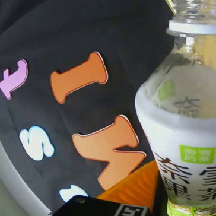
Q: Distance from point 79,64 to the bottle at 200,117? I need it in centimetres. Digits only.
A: 88.3
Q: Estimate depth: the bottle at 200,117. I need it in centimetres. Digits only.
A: 6.2
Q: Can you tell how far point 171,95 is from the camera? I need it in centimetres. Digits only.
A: 7.0
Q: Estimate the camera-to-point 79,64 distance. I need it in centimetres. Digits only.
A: 89.8
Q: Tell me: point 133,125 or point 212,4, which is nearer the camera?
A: point 212,4
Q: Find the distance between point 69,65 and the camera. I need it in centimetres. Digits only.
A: 92.6
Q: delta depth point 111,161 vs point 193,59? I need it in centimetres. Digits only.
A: 73.7
